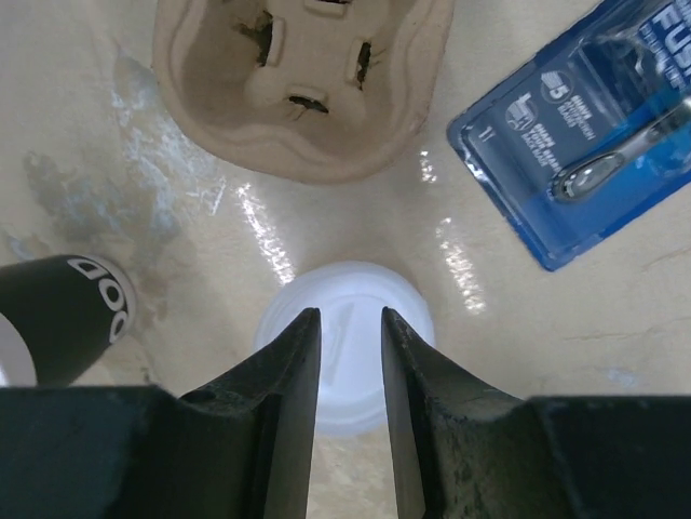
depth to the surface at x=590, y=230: 234 mm
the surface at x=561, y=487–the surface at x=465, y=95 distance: 226 mm
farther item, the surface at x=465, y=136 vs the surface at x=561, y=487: the surface at x=465, y=136
